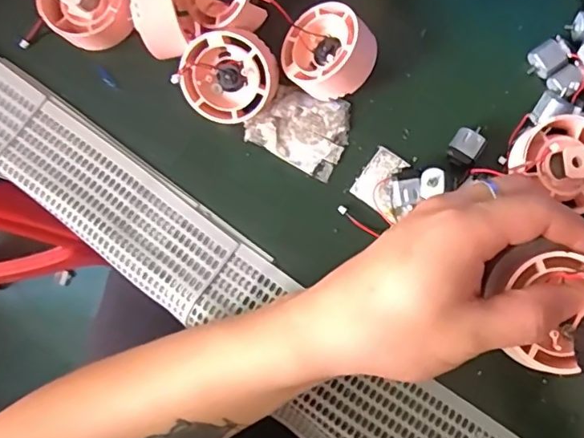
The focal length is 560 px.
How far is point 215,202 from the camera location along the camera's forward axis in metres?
0.369

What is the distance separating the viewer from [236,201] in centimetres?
36.7

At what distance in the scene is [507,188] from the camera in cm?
25.5

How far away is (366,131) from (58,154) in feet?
0.663

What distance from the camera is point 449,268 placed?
22.5cm

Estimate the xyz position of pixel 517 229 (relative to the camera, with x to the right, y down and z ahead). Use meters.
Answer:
(0.098, 0.004, 0.230)

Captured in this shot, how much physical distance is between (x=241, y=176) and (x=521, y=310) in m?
0.201

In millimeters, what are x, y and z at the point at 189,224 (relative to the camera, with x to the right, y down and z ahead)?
(-62, 2, 367)

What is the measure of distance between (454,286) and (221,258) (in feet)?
0.575

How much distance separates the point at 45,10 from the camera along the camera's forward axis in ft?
1.230

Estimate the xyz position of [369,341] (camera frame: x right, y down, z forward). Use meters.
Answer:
(0.034, 0.051, 0.238)

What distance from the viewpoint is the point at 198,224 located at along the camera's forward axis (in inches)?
14.38

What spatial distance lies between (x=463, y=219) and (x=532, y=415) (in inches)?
6.41

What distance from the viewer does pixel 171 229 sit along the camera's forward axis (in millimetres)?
370

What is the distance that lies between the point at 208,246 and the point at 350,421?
137 millimetres

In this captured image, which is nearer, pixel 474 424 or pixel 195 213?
pixel 474 424

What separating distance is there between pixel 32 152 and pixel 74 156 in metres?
0.028

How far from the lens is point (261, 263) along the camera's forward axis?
1.167ft

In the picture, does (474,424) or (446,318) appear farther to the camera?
(474,424)

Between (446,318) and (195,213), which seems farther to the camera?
(195,213)

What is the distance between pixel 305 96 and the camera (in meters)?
0.357

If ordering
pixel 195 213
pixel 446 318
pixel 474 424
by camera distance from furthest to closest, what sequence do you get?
pixel 195 213
pixel 474 424
pixel 446 318

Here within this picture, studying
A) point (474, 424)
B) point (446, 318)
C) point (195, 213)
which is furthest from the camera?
point (195, 213)
